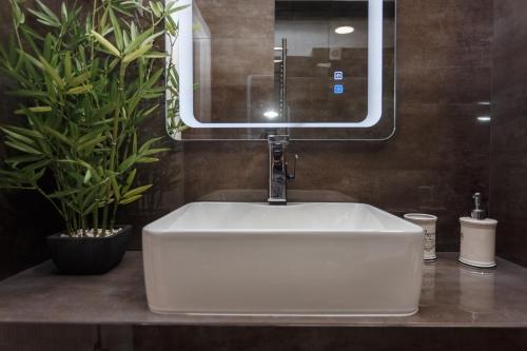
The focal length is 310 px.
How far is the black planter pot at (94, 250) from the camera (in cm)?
74.1
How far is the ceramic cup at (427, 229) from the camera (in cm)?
80.7
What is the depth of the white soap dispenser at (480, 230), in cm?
77.5
